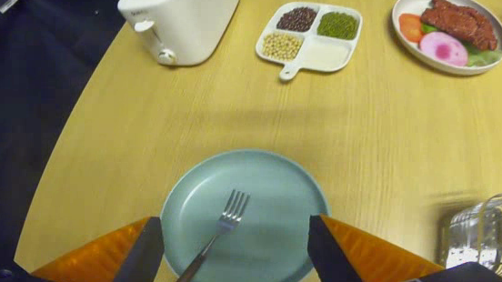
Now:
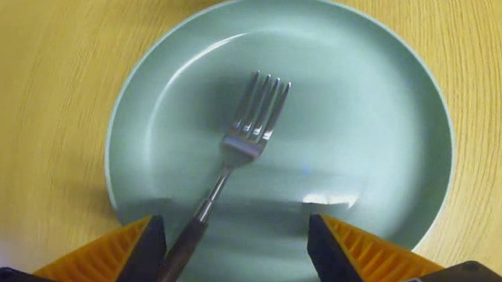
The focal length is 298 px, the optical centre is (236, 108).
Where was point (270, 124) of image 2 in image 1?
[240, 214]
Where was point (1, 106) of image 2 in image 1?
[88, 201]
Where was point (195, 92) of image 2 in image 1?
[203, 201]
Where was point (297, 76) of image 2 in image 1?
[255, 192]
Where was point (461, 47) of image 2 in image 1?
[364, 160]
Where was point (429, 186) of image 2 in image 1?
hidden
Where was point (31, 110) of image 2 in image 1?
[111, 205]
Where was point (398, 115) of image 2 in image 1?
[309, 208]
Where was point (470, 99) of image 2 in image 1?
[366, 193]
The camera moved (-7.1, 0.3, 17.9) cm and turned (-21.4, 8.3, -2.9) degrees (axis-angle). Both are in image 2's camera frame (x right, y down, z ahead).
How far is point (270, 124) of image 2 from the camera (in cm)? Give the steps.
Same point in image 1: (240, 214)
Lens distortion: too large to triangulate
Depth by eye ≈ 17.8 cm
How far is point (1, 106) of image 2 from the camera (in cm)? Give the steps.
Same point in image 1: (88, 201)
Lens distortion: too large to triangulate
Depth by eye ≈ 21.8 cm
